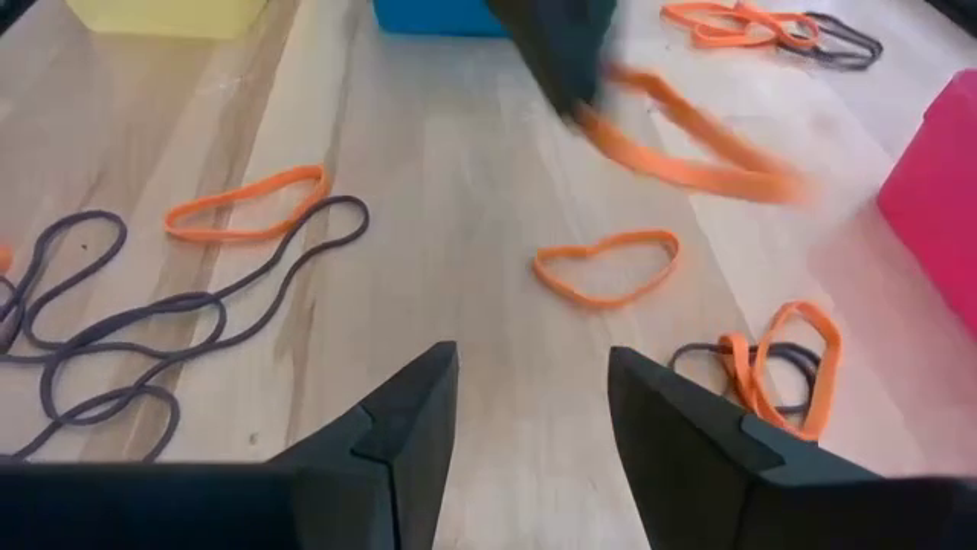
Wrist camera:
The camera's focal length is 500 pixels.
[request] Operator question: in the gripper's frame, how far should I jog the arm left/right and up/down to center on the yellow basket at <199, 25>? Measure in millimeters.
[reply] 205 millimeters left and 98 millimeters up
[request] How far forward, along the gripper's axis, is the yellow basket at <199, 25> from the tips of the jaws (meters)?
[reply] 0.268 meters
